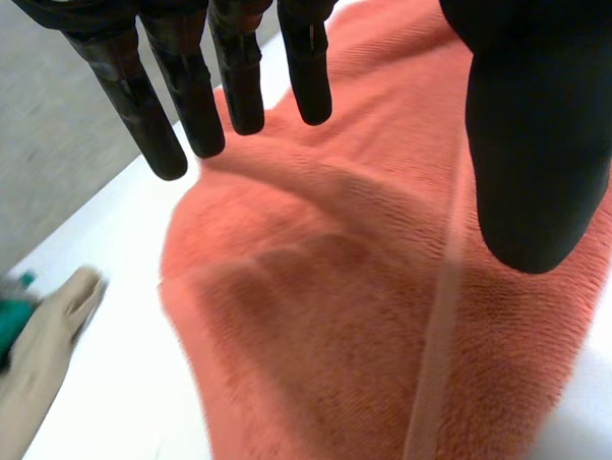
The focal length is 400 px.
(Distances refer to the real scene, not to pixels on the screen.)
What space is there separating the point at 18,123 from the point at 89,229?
21.5 cm

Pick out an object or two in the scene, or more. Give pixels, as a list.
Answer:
- towel (359,294)

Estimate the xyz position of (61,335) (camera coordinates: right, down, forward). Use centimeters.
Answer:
(-18.3, 7.9, 29.6)

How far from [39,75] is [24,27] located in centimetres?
6.2

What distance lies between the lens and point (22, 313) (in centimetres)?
33.4

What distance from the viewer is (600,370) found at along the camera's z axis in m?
0.120

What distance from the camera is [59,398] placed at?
257 millimetres

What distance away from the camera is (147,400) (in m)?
0.215

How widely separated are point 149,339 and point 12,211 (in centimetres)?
50.3

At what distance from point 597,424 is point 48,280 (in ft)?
1.733

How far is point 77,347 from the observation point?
11.60 inches

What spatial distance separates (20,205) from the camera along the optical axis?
1.997 ft

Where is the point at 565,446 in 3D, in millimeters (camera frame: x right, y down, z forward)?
(74, 62, 111)

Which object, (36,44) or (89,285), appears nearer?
(89,285)

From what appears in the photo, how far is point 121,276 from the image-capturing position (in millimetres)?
346

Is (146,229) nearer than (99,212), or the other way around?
(146,229)

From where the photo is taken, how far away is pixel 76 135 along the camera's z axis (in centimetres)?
62.9

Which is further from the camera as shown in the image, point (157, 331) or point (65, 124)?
point (65, 124)
